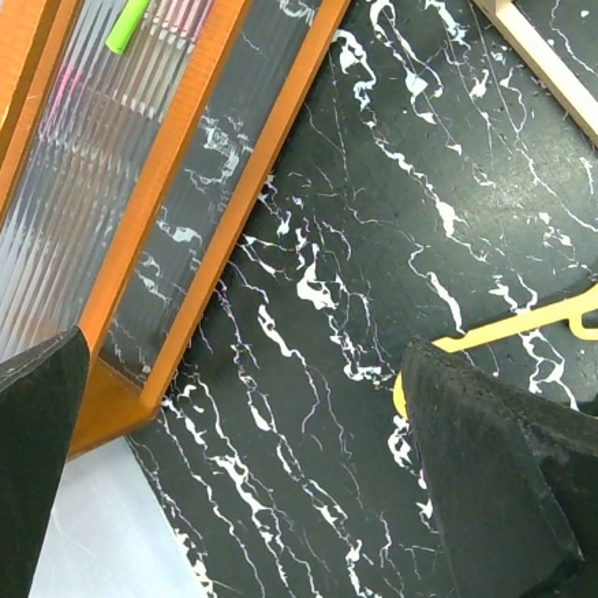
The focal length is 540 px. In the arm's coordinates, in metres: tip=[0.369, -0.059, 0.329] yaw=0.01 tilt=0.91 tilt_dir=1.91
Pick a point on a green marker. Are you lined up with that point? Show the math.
Green marker: at (137, 18)
Going straight down, the gripper lands at: (395, 288)
Gap right in the image ~ -0.141 m
Gap up in the image ~ 0.178 m
Image right, in the arm's axes = (cos(yaw), sin(yaw)) = (cos(0.01), sin(0.01)) = (1.000, 0.010)
Image up, in the arm's axes = (-sin(yaw), cos(yaw)) = (-0.010, 1.000)
Move = gap right * image right + gap up * image up = -0.141 * (1.000, 0.010) + 0.178 * (-0.010, 1.000) = (-0.143, 0.177) m
New position = tip + move = (0.369, -0.059) + (-0.143, 0.177) = (0.226, 0.118) m
Distance to move = sqrt((-0.143)**2 + 0.177**2) = 0.228 m
Lined up (within 0.02 m)? 0.228 >= 0.02, so no
